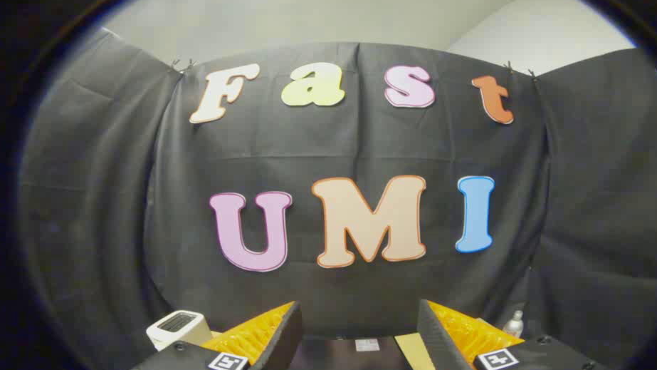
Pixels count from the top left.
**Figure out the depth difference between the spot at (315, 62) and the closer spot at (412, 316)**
172 millimetres

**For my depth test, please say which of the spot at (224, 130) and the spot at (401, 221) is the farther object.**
the spot at (224, 130)

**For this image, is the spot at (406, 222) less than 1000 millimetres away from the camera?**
yes

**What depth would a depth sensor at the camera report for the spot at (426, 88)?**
761 millimetres

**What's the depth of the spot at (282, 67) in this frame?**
823 millimetres

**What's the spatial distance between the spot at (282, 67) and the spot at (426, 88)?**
569 millimetres

